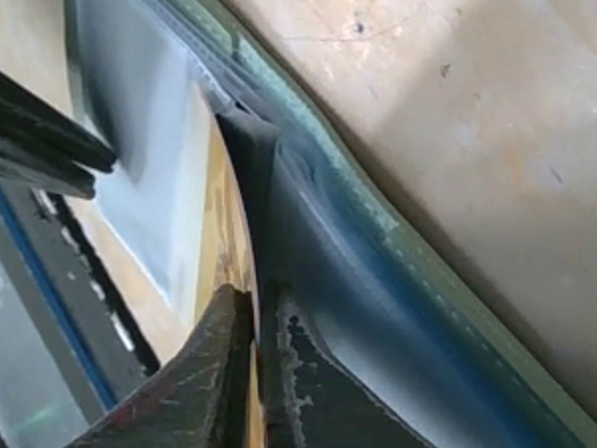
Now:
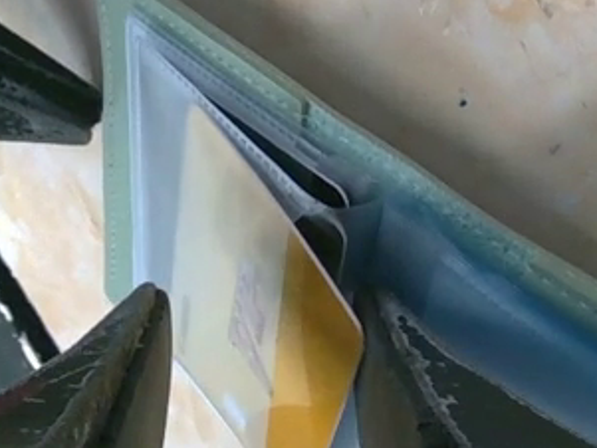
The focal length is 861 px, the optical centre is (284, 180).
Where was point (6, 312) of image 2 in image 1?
[99, 290]
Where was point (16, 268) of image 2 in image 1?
[97, 247]
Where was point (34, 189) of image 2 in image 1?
hidden
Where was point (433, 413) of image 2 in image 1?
on the gripper
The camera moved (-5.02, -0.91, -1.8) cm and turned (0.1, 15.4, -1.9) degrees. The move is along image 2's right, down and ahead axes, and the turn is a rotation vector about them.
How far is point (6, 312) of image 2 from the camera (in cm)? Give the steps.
Same point in image 1: (99, 290)
Lens distortion: small
Without the rotation = (99, 290) rotated by (-0.1, -15.4, 1.9) degrees = (-169, 292)
Shift in x = -169 - 6 = -175 px
Pixels from centre = -169 - 284 = -453 px
Depth = (focal length * move right - pixels from centre * move ahead) / shift = (861 * (-5.02) - (-453) * (-1.8)) / (-175) = (-4322.22 - 815.4) / (-175) = -5137.62 / (-175) = 29.4 cm
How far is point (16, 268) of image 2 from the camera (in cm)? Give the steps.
Same point in image 1: (97, 247)
Lens distortion: small
Without the rotation = (97, 247) rotated by (-0.1, -15.4, 1.9) degrees = (-170, 245)
Shift in x = -170 - 16 = -186 px
Pixels from centre = -170 - 284 = -454 px
Depth = (focal length * move right - pixels from centre * move ahead) / shift = (861 * (-5.02) - (-454) * (-1.8)) / (-186) = (-4322.22 - 817.2) / (-186) = -5139.42 / (-186) = 27.6 cm
